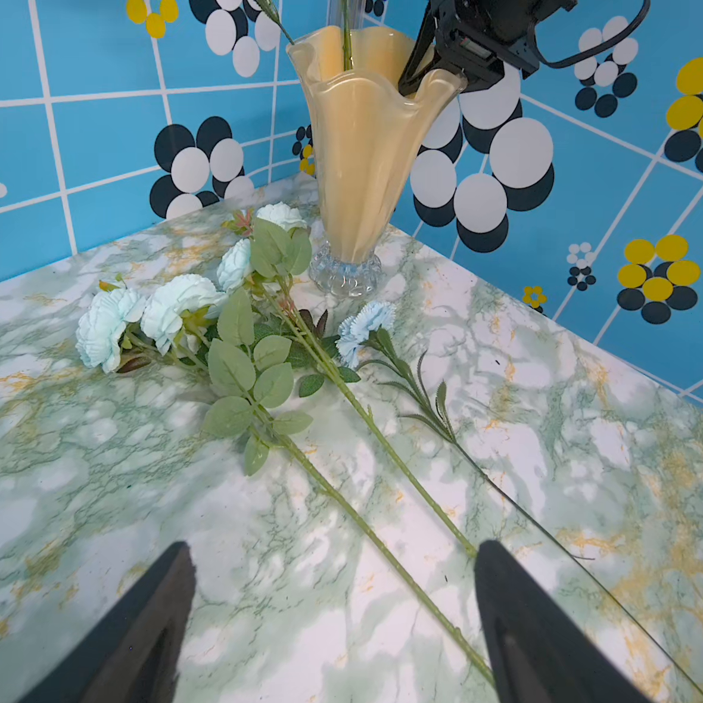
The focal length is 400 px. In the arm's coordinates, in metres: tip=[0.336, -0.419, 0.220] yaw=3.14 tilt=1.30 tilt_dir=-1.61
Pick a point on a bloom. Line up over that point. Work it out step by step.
Bloom: pixel (115, 308)
Going straight down, the gripper lands at: (282, 700)
Error right in the picture ~ -0.168 m
Error up in the picture ~ 0.240 m
Picture right, in the arm's axes = (cos(yaw), sin(yaw)) = (cos(3.14), sin(3.14)) = (-1.000, 0.002)
Picture up, in the arm's axes = (-sin(yaw), cos(yaw)) = (-0.002, -1.000)
Move = error right * picture right + error up * picture up = -0.168 * (-1.000, 0.002) + 0.240 * (-0.002, -1.000) = (0.168, -0.240) m
New position = tip + move = (0.336, -0.419) + (0.168, -0.240) = (0.504, -0.659) m
Length of the move = sqrt(0.168**2 + (-0.240)**2) = 0.293 m
Lined up before moving (within 0.02 m)? 0.293 >= 0.02, so no
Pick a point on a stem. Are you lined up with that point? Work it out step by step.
Stem: pixel (286, 442)
Going straight down, the gripper lands at: (282, 700)
Error right in the picture ~ -0.008 m
Error up in the picture ~ 0.150 m
Picture right, in the arm's axes = (cos(yaw), sin(yaw)) = (cos(3.14), sin(3.14)) = (-1.000, 0.002)
Picture up, in the arm's axes = (-sin(yaw), cos(yaw)) = (-0.002, -1.000)
Move = error right * picture right + error up * picture up = -0.008 * (-1.000, 0.002) + 0.150 * (-0.002, -1.000) = (0.008, -0.150) m
New position = tip + move = (0.336, -0.419) + (0.008, -0.150) = (0.344, -0.569) m
Length of the move = sqrt(0.008**2 + (-0.150)**2) = 0.150 m
Lined up (within 0.02 m)? 0.150 >= 0.02, so no
